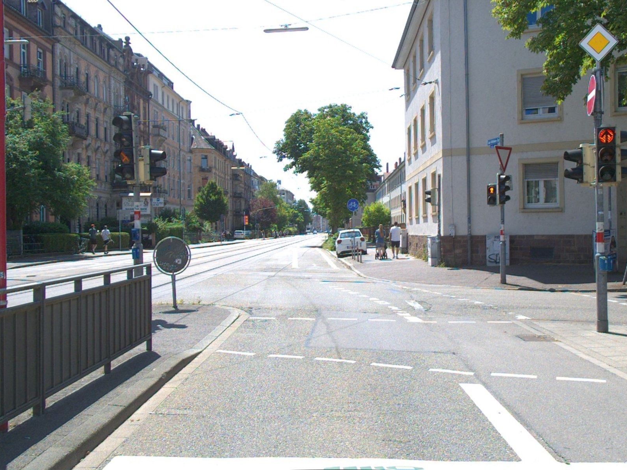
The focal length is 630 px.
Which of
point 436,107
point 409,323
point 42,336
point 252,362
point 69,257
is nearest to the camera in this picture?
point 42,336

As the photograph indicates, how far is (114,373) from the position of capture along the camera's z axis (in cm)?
631

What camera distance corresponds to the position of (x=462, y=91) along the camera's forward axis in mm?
22839

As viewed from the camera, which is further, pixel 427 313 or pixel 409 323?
pixel 427 313

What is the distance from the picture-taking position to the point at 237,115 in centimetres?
2437

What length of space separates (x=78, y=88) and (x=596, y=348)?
5416cm

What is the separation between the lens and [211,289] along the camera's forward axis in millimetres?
16417

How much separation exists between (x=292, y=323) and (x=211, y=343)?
2.13 m

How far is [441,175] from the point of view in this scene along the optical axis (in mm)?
23327

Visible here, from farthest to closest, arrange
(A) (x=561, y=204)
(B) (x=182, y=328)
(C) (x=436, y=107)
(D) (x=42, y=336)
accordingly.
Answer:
(C) (x=436, y=107), (A) (x=561, y=204), (B) (x=182, y=328), (D) (x=42, y=336)

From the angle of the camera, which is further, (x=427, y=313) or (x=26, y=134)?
(x=26, y=134)

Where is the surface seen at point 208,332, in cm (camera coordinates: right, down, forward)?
(-157, 139, 958)

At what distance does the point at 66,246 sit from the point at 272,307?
3187 cm

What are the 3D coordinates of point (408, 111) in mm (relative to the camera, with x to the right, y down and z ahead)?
(5024, -6271, 33313)

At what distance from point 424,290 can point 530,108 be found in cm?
948

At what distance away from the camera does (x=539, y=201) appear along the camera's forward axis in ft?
72.2

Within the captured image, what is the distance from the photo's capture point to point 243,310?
1194 centimetres

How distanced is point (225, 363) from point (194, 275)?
15.0 m

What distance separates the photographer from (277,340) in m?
8.91

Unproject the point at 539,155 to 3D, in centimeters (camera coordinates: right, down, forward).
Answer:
(790, -266, 2183)

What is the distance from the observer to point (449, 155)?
907 inches

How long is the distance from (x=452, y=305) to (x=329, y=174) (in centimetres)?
3957

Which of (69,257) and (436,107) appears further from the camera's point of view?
(69,257)
